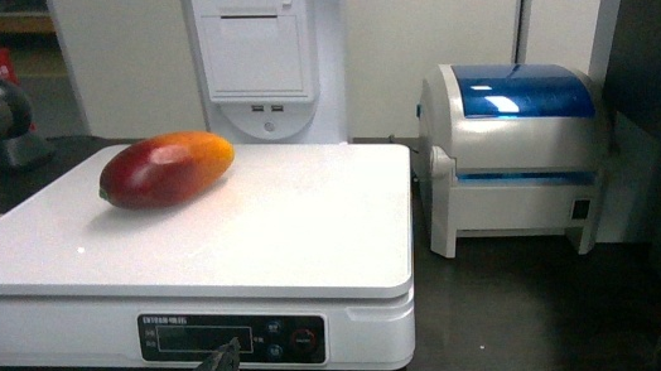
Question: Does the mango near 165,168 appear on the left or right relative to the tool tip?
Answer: left

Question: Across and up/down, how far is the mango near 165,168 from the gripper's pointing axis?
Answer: left by 197 mm, then down by 86 mm

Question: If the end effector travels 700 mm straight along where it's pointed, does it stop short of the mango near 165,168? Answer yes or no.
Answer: no

